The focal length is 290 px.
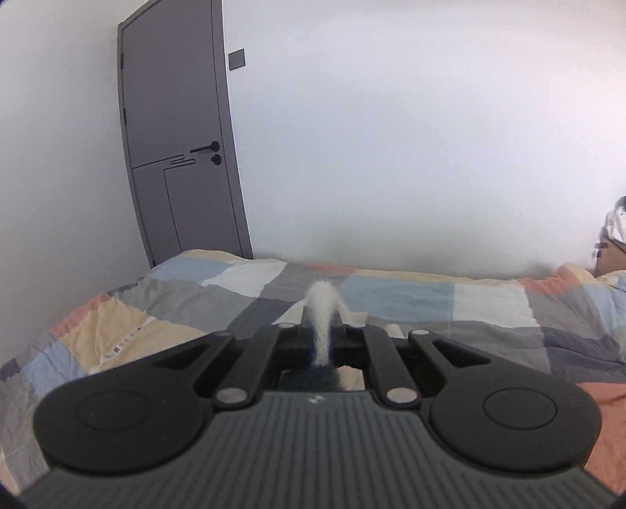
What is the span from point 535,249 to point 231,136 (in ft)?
4.773

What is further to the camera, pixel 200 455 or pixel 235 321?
pixel 235 321

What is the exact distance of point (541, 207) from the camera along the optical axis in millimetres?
918

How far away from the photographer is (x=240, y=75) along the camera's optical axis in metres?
1.117

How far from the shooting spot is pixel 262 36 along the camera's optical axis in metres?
1.016

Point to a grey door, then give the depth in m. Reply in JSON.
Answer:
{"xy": [176, 156], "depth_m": 1.378}

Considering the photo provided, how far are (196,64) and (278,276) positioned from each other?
3.893ft

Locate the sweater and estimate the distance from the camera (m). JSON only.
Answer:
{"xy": [322, 309], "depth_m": 0.118}

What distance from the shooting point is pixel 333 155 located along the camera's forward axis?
113.2cm

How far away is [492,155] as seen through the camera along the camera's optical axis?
3.036 ft

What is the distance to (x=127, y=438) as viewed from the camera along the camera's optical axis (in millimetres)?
37

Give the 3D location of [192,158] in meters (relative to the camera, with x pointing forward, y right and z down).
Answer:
(1.347, -0.641, -0.460)

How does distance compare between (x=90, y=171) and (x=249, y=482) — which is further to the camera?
(x=90, y=171)

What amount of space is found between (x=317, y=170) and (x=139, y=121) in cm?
116.6

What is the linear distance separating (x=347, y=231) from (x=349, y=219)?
55 mm

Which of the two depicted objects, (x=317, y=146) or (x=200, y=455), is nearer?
(x=200, y=455)

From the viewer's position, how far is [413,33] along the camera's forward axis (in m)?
0.840

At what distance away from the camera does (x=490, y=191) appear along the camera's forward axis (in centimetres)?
97.7

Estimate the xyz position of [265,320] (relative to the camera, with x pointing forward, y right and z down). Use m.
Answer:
(0.585, -0.108, 0.151)
